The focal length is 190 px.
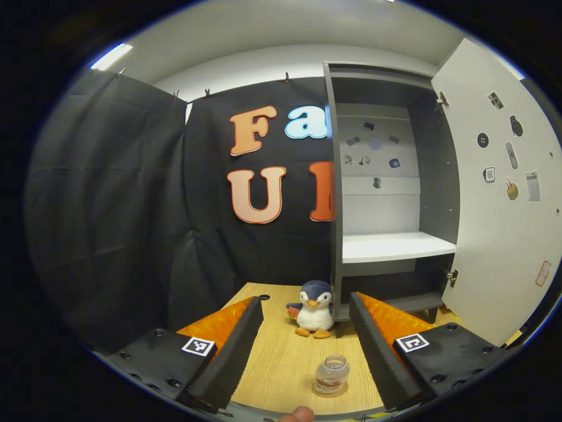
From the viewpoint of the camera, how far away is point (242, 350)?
82mm

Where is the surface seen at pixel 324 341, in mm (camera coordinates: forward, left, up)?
(464, -123, -482)

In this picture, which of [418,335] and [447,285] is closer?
[418,335]

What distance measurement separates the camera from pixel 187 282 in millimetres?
898

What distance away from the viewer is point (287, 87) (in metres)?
0.913

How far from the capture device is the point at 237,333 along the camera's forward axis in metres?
0.089

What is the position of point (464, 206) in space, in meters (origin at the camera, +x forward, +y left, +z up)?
(0.316, -0.473, 0.017)

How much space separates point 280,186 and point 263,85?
77.1cm

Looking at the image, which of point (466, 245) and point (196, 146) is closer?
point (466, 245)

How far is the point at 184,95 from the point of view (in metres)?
1.053

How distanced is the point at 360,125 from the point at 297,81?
24.07 inches

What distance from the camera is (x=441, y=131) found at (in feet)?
1.249

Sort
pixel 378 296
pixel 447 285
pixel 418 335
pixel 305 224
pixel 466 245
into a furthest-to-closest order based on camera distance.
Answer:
pixel 305 224 → pixel 378 296 → pixel 447 285 → pixel 466 245 → pixel 418 335

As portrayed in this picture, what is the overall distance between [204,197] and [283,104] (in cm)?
74.8

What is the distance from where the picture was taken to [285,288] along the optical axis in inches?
36.09

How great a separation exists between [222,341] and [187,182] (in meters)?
1.076

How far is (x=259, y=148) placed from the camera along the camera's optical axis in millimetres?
951
